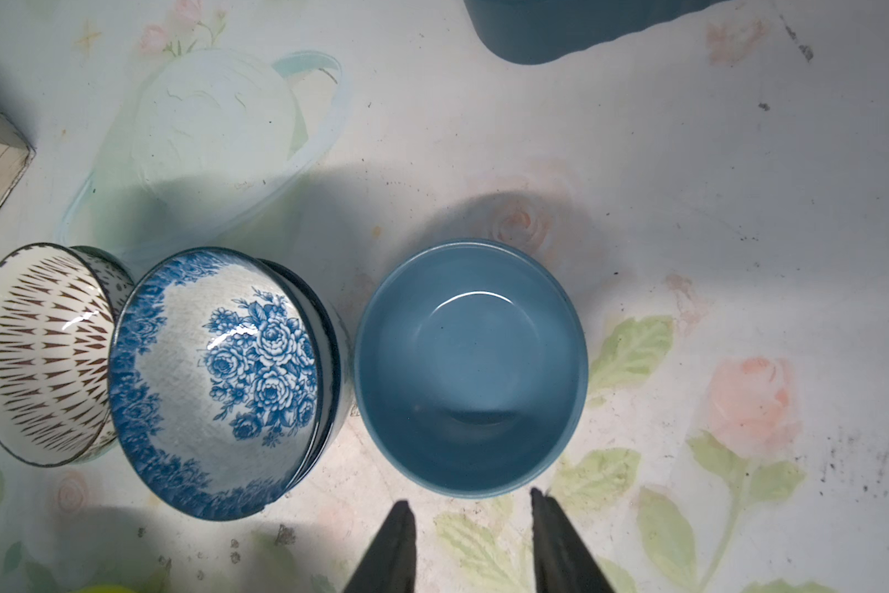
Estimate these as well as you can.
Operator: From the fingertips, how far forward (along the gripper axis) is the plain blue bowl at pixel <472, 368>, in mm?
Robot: 113 millimetres.
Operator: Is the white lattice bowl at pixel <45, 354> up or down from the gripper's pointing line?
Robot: Down.
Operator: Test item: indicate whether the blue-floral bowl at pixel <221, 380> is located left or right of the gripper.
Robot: Left.
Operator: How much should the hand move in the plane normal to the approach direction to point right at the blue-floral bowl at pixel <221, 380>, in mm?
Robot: 140 millimetres to the left; 48 millimetres down.
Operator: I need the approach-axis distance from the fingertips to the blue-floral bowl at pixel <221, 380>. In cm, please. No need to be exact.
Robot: 11 centimetres.
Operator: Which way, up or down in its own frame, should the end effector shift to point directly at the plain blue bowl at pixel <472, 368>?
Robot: Down.
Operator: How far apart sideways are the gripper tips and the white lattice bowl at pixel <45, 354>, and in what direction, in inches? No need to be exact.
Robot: 10 inches to the left.
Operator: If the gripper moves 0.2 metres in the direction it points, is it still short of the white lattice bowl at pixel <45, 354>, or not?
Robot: Nope.
